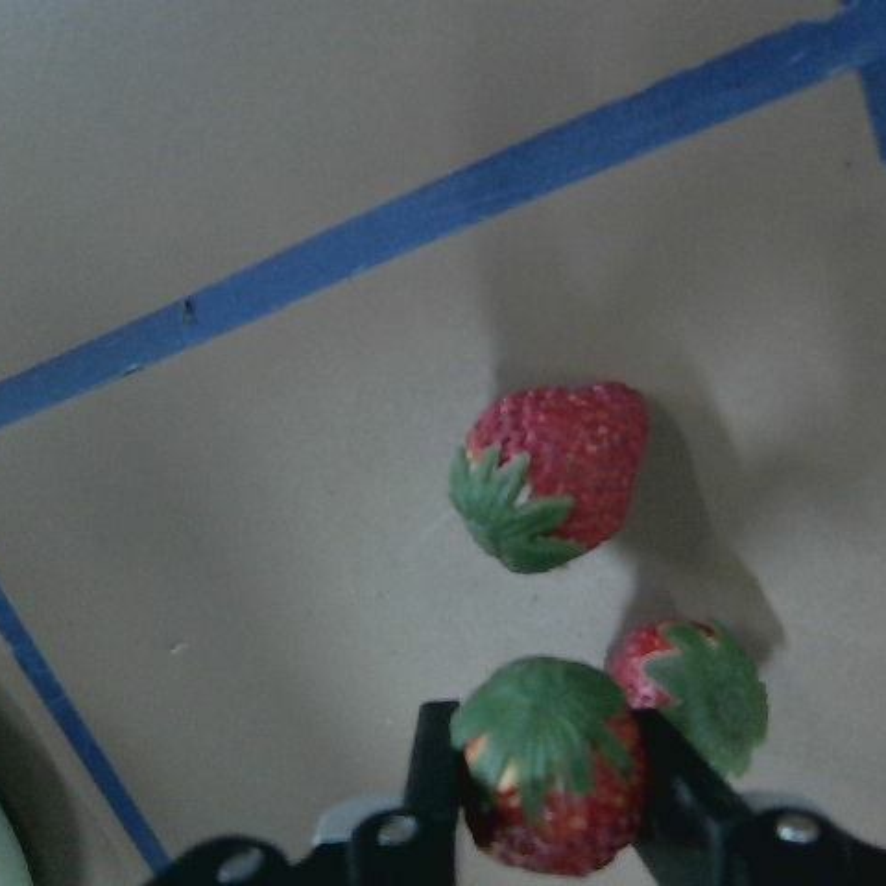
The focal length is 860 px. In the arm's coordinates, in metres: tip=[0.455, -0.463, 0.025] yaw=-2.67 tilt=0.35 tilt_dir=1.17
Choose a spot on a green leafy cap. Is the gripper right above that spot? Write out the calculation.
Green leafy cap: pixel (541, 711)
Going straight down, the gripper lands at: (545, 754)
Offset right in the image ≈ 0.003 m
Offset up in the image ≈ 0.022 m
Image right, in the arm's axes = (cos(yaw), sin(yaw)) = (cos(-2.67), sin(-2.67)) = (-0.891, -0.454)
Image up, in the arm's axes = (-sin(yaw), cos(yaw)) = (0.454, -0.891)
Move = offset right × image right + offset up × image up = 0.003 × (-0.891, -0.454) + 0.022 × (0.454, -0.891) = (0.007, -0.021) m
Goal = tip + move = (0.455, -0.463) + (0.007, -0.021) = (0.462, -0.484) m
Distance to move = √(0.007² + (-0.021)²) = 0.022 m
Lined up (within 0.02 m)? 0.022 ≥ 0.02, so no
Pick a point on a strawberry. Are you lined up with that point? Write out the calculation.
Strawberry: pixel (545, 466)
Going straight down, the gripper lands at: (545, 754)
Offset right in the image ≈ -0.001 m
Offset up in the image ≈ 0.055 m
Image right, in the arm's axes = (cos(yaw), sin(yaw)) = (cos(-2.67), sin(-2.67)) = (-0.891, -0.454)
Image up, in the arm's axes = (-sin(yaw), cos(yaw)) = (0.454, -0.891)
Move = offset right × image right + offset up × image up = -0.001 × (-0.891, -0.454) + 0.055 × (0.454, -0.891) = (0.026, -0.049) m
Goal = tip + move = (0.455, -0.463) + (0.026, -0.049) = (0.481, -0.512) m
Distance to move = √(0.026² + (-0.049)²) = 0.055 m
Lined up (within 0.02 m)? 0.055 ≥ 0.02, so no
